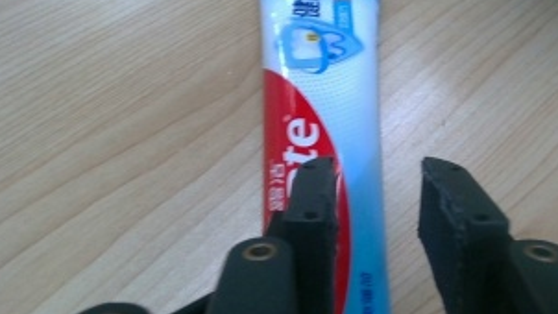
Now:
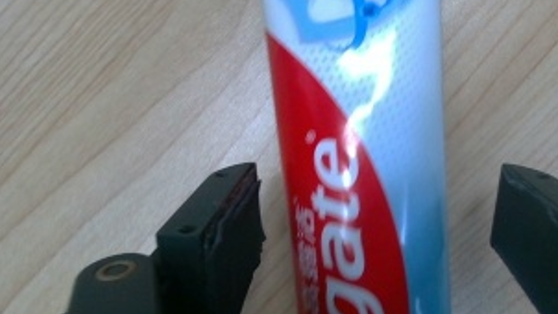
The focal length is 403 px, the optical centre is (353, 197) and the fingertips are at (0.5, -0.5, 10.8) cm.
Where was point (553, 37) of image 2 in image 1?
[457, 102]
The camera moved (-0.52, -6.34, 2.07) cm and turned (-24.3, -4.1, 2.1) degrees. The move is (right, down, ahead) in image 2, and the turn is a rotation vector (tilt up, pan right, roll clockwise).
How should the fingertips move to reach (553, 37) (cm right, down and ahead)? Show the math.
Same point in image 1: (457, 102)
Lens distortion: small
Corrected for the turn = (457, 102) rotated by (24.3, 4.1, -2.1) degrees = (509, -125)
Disparity in y = -125 - 37 = -162 px
Pixels from centre = -125 - 197 = -322 px
Depth = (focal length × move down - pixels from centre × move ahead) / disparity = (403 × (-6.34) - (-322) × 2.07) / (-162) = (-2555.02 - (-666.54)) / (-162) = -1888.48 / (-162) = 11.7 cm
Right of the camera = (x - centre x) × depth / focal length = (553 - 353) × 11.7 / 403 = 5.8 cm
Down from the camera = (y - centre y) × depth / focal length = (37 - 197) × 11.7 / 403 = -4.6 cm
Offset = (right, down, depth) - fingertips = (5.8, -4.6, 11.7) - (0.5, -0.5, 10.8) = (5.3, -4.1, 0.9) cm
Between the fingers? no
